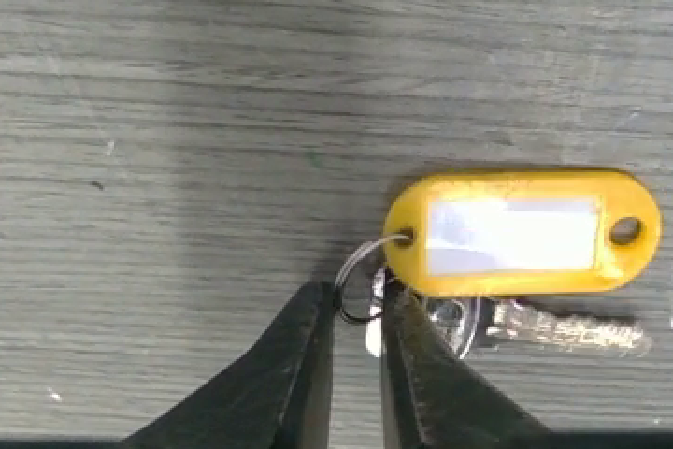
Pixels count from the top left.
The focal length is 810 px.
Q: From which side should air be blown at the yellow-orange tag at (524,232) to move it toward the photo's middle, left or right?
A: right
Q: Suppose a robot drags the key at (548,328) a little to the right. Relative to the image, is that toward the centre or away from the centre?
A: away from the centre
